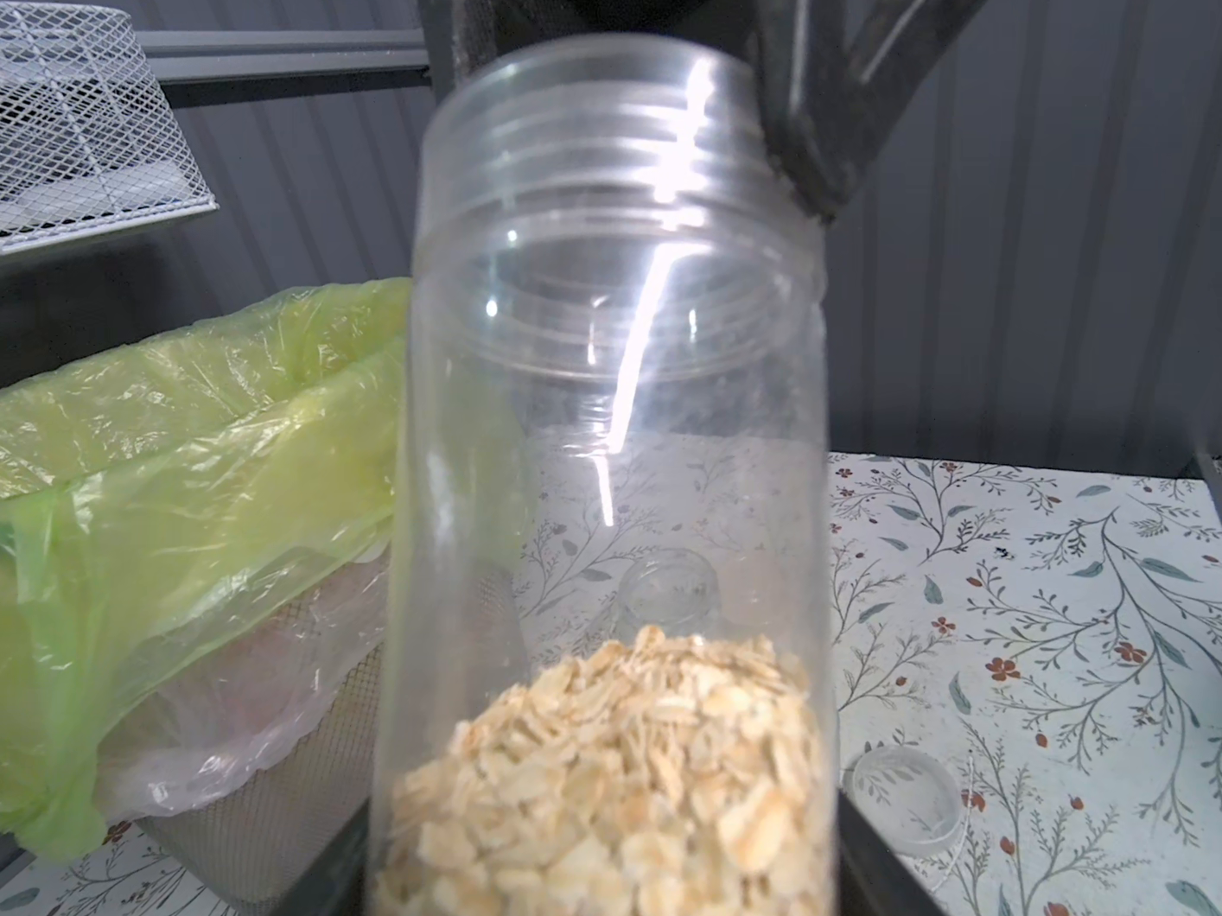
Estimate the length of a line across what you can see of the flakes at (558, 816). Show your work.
Actual size ~ 4.9 cm
Edge pixels: (393, 816), (825, 816)
Apparent size = 825 - 393 = 432 px
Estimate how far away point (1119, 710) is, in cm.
34.9
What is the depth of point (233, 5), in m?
0.504
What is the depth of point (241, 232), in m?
0.531
